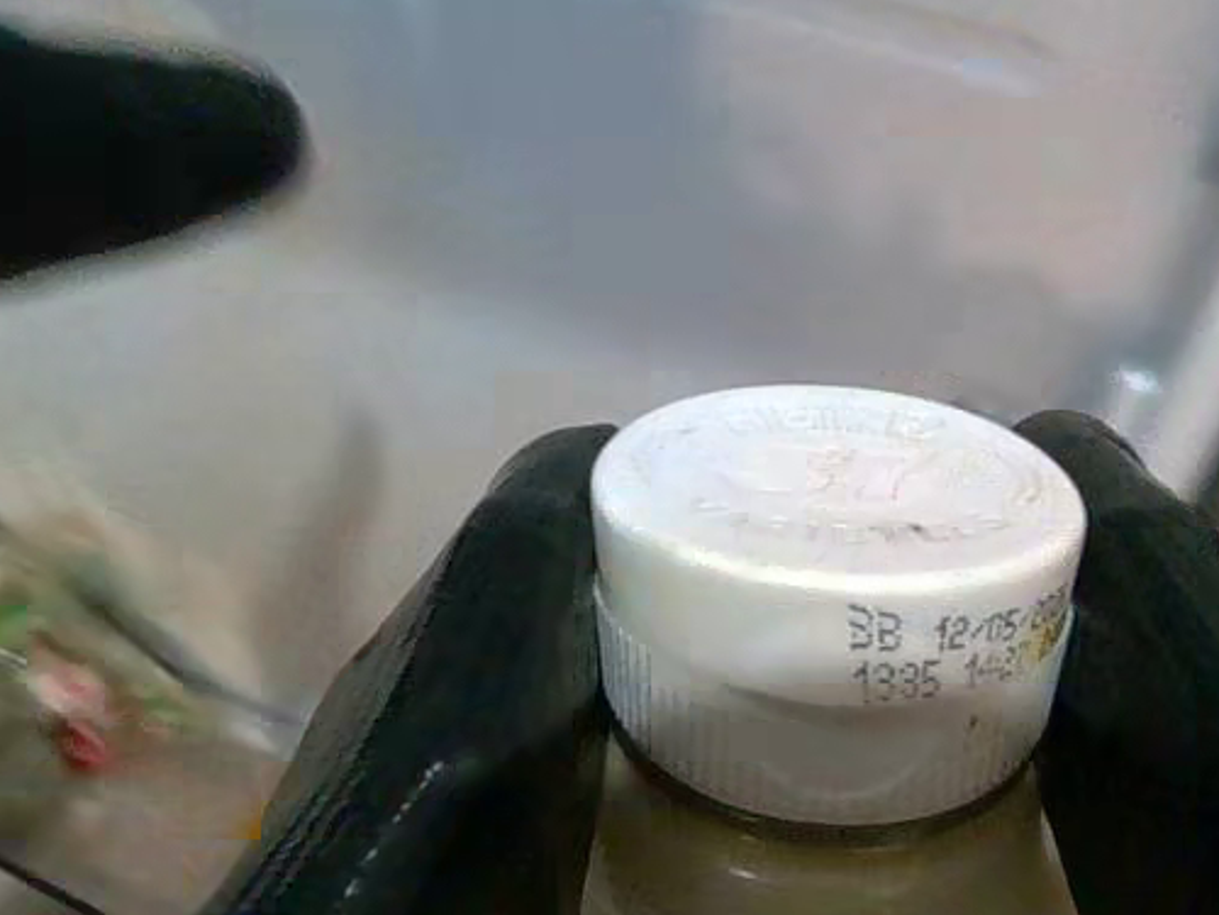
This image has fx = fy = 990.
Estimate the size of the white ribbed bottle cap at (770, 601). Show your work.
True size: about 3.3 cm
Edge pixels: (598, 589), (1067, 623)
Size in pixels = sqrt((1067 - 598)^2 + (623 - 589)^2) = 470 px
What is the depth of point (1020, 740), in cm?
6.9
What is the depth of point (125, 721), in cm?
41.4
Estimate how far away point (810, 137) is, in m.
0.200
